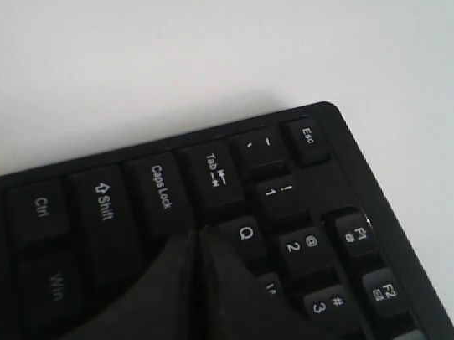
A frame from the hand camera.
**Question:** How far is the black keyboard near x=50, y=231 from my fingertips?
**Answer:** Roughly 1.8 in.

